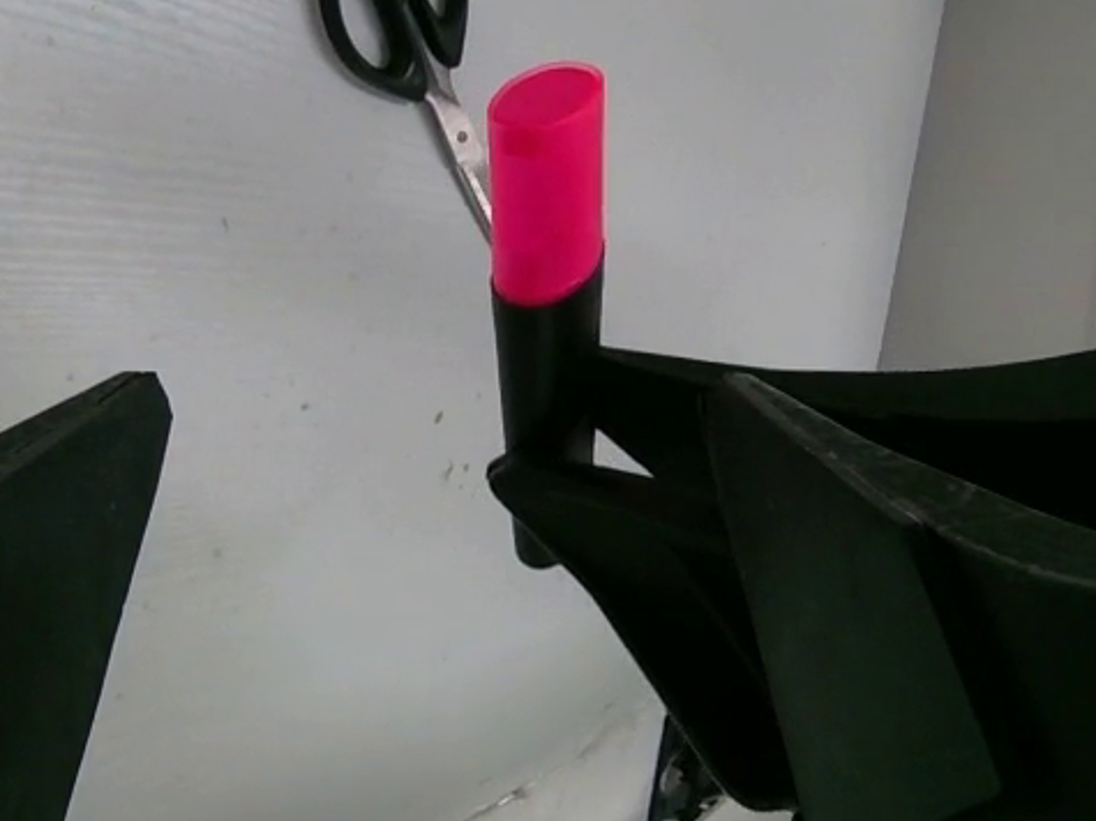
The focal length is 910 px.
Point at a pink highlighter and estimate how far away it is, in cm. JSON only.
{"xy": [543, 111], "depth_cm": 13.6}
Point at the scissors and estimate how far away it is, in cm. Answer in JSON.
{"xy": [425, 38], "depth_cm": 32.5}
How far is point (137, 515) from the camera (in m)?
0.14
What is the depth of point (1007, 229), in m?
0.80
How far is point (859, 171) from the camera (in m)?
0.69
